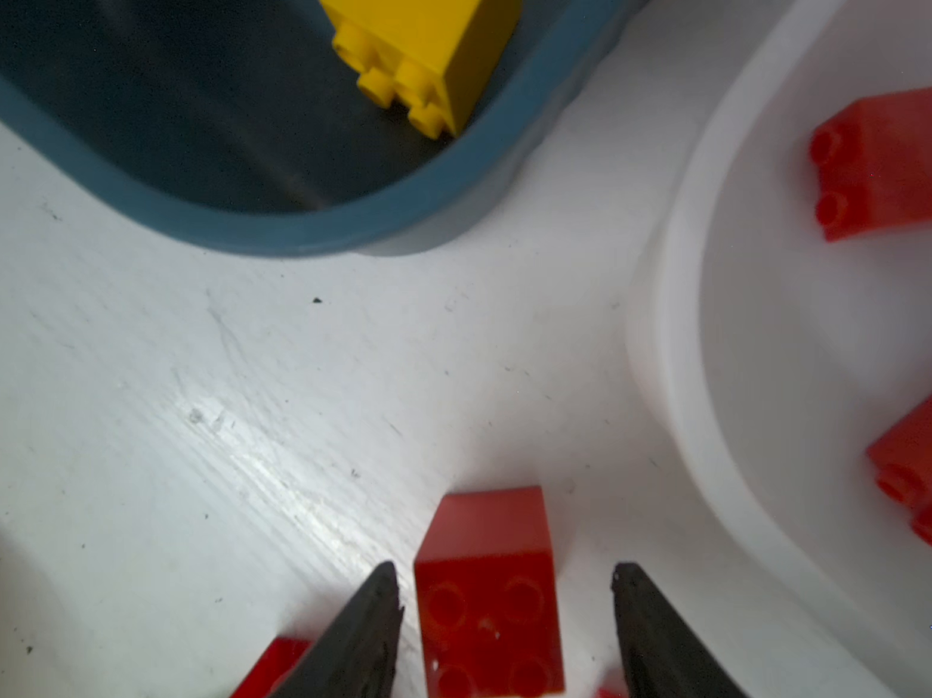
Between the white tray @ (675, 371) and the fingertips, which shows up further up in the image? the white tray @ (675, 371)
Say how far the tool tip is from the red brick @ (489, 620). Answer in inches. 0.3
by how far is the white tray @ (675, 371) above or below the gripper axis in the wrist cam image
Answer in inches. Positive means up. 2.3
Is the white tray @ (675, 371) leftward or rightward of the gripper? right
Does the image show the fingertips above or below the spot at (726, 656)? above
